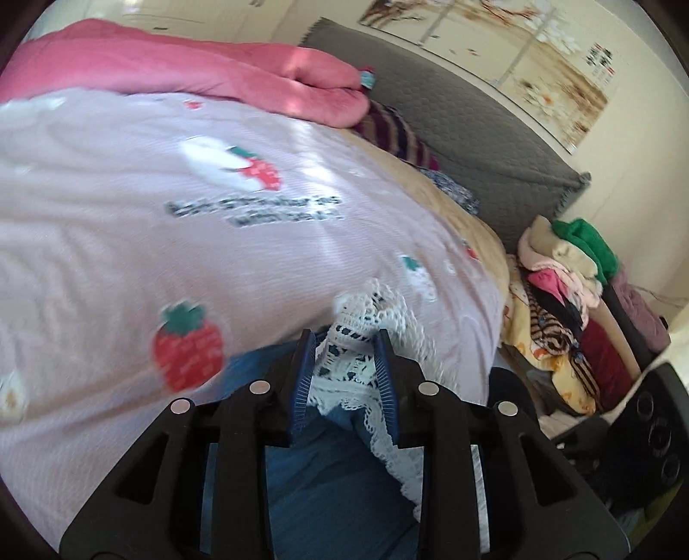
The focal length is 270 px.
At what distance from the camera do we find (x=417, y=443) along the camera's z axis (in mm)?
63

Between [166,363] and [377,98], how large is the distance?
167.9 cm

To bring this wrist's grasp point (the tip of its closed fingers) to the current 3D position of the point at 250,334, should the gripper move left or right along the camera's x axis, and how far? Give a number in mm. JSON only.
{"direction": "left", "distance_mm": 70}

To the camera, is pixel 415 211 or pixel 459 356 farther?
pixel 415 211

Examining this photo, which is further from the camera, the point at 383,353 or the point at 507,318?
the point at 507,318

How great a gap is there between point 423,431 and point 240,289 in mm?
184

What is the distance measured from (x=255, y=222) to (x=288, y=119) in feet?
1.430

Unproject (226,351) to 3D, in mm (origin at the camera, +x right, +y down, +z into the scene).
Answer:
(-82, 53, 167)

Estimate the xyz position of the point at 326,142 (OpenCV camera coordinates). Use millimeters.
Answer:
(-42, -318, 581)

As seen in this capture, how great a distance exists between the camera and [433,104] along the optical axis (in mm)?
1204

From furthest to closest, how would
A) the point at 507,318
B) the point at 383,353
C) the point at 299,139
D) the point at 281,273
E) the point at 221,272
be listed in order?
the point at 507,318
the point at 299,139
the point at 281,273
the point at 221,272
the point at 383,353

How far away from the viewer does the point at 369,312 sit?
12.7 centimetres

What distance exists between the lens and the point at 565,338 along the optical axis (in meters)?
0.621

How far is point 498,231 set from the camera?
118.7cm

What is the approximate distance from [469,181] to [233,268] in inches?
51.69

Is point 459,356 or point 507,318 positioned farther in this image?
point 507,318

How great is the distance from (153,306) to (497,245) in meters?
1.096

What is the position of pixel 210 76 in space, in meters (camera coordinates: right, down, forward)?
(-0.294, -0.436, 0.406)

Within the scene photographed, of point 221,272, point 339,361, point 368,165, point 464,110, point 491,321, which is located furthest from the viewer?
point 464,110

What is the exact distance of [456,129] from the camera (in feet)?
3.852

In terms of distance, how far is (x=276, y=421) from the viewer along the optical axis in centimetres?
6.5

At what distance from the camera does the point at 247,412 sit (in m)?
0.064

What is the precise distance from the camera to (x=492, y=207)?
3.833 ft

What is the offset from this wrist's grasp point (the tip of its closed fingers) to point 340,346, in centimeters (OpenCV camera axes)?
(-0.1, 0.1, -0.2)

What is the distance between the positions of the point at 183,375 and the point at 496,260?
853mm

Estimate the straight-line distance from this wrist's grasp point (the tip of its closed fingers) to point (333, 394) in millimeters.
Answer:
29

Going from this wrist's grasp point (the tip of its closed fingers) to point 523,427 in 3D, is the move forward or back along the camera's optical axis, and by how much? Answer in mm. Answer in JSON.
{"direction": "back", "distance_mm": 77}
